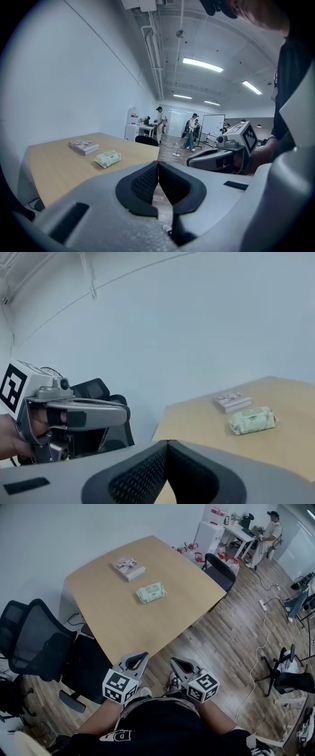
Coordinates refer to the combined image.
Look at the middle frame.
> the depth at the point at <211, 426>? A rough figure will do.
The point at <211, 426> is at a depth of 61cm.
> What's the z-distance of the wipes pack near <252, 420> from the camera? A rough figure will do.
The distance from the camera to the wipes pack near <252, 420> is 43cm.
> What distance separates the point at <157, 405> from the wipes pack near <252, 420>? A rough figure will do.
The distance of the point at <157, 405> from the wipes pack near <252, 420> is about 92cm.
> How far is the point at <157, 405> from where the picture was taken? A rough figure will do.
The estimated depth of the point at <157, 405> from the camera is 127cm.
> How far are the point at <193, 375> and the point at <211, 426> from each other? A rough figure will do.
Going straight from the point at <193, 375> to the point at <211, 426> covers 63cm.
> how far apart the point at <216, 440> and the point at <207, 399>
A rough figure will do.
The Euclidean distance from the point at <216, 440> to the point at <207, 399> measures 60cm.
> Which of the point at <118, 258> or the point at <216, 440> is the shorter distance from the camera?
Comparing how far the point at <118, 258> and the point at <216, 440> are from the camera, the nearer is the point at <216, 440>.
